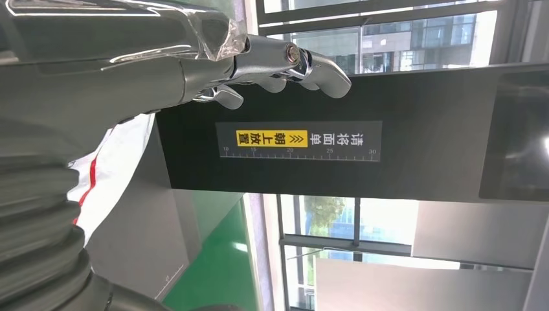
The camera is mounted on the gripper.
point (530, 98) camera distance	278 mm.
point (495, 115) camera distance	288 mm.
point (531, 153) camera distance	293 mm.
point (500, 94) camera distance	281 mm.
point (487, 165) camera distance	305 mm.
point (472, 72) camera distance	281 mm.
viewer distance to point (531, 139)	289 mm.
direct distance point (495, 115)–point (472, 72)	51 mm.
